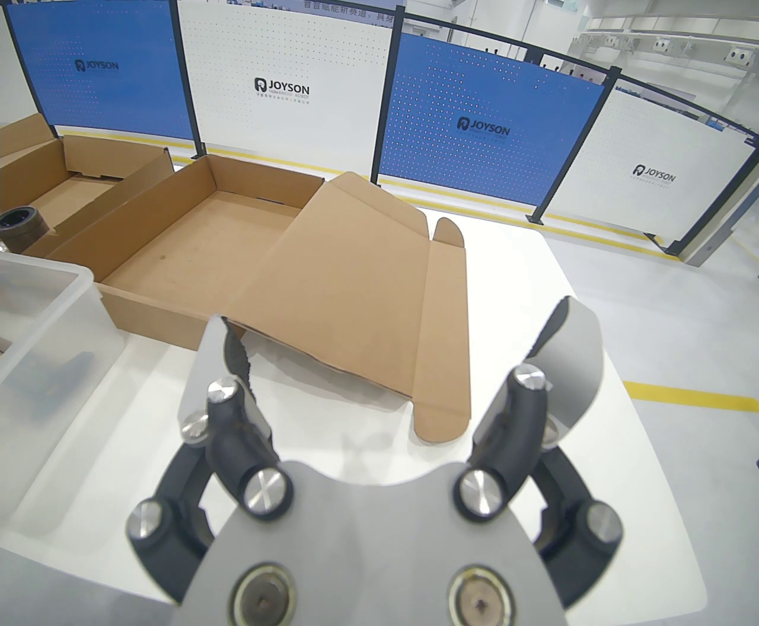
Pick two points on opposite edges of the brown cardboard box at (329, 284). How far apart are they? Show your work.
Actual size ≈ 48.4 cm
Opposite edges: (119, 207), (467, 335)
Size in pixels = sqrt((467 - 119)^2 + (335 - 207)^2) = 371 px
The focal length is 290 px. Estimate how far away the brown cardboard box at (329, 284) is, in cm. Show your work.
Depth = focal length * actual size / size in pixels = 290 * 48.4 / 371 = 37.8 cm
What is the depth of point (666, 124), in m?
1.863
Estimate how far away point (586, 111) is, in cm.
190.1
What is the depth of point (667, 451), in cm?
113.6
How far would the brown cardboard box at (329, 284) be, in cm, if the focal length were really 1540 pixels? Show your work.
Depth = focal length * actual size / size in pixels = 1540 * 48.4 / 371 = 200.9 cm
